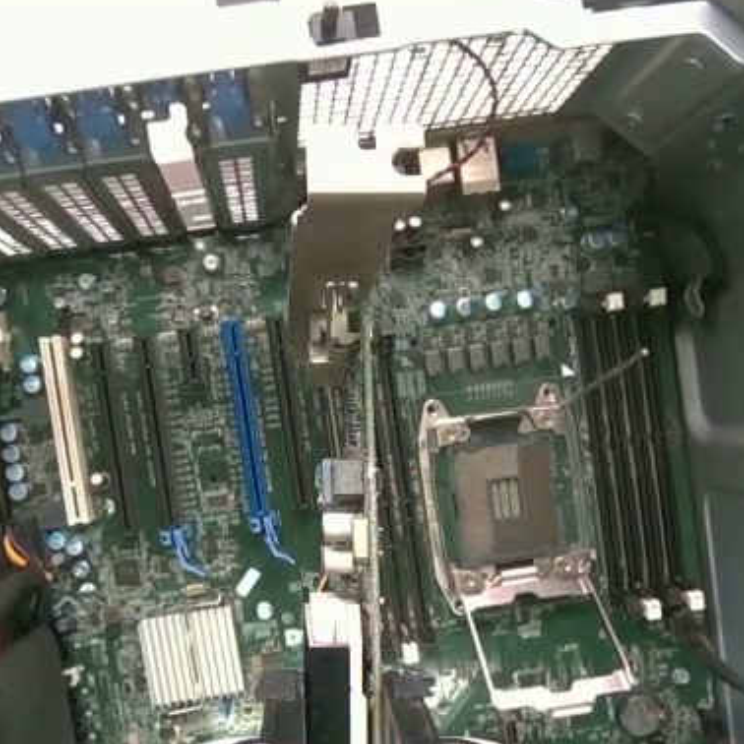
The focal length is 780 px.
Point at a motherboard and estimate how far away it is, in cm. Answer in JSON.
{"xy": [180, 461], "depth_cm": 36.2}
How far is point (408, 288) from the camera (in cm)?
36.4
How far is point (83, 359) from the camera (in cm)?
35.6
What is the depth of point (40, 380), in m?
0.355
